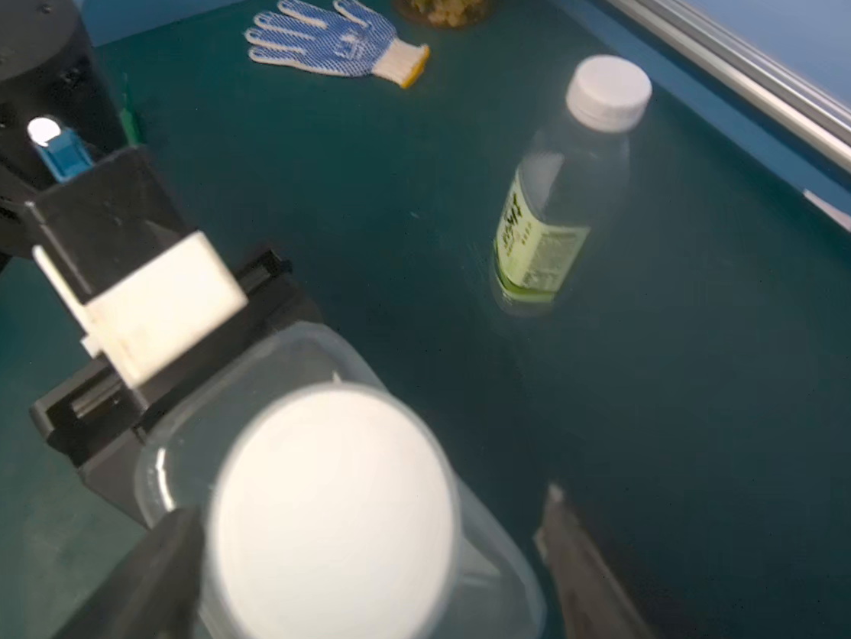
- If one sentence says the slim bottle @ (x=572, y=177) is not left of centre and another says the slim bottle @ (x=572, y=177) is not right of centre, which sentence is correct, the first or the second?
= the first
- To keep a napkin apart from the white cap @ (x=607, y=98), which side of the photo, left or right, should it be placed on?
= left
